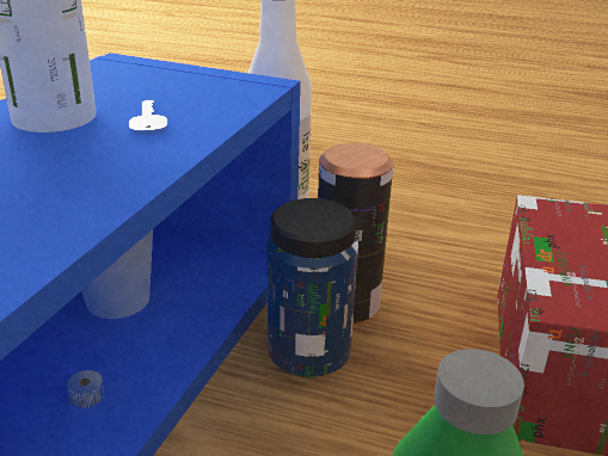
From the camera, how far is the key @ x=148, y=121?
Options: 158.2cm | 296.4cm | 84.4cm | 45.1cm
45.1cm
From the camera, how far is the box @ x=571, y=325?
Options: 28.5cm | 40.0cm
40.0cm
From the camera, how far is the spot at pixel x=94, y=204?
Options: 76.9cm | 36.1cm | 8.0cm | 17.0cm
36.1cm
